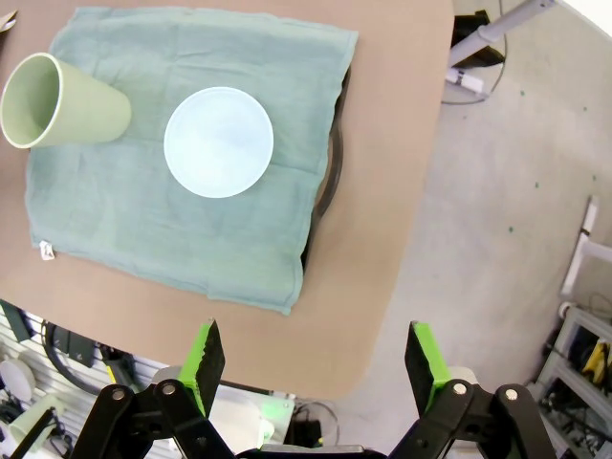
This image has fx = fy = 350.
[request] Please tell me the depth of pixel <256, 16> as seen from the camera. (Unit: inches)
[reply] 14.1 inches.
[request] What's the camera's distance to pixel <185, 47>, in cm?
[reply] 35.0 centimeters.
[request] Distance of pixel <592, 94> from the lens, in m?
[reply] 1.215 meters.
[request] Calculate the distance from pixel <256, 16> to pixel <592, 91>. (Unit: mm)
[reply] 1770 millimeters.
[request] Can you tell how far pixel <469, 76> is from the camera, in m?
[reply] 1.191 meters.
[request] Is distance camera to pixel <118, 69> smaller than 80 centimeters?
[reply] Yes.
